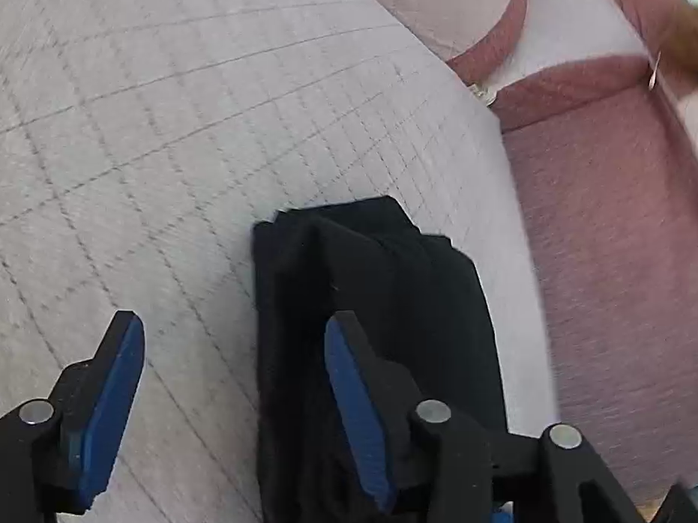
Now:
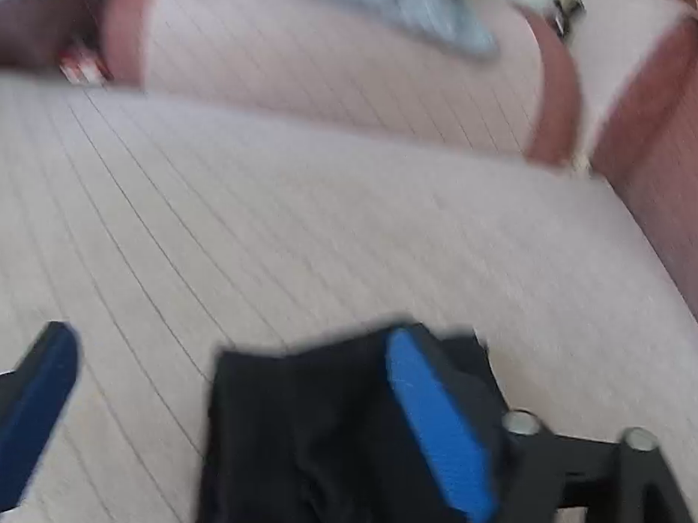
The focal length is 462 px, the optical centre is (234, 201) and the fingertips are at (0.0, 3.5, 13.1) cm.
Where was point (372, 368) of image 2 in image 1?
[399, 254]
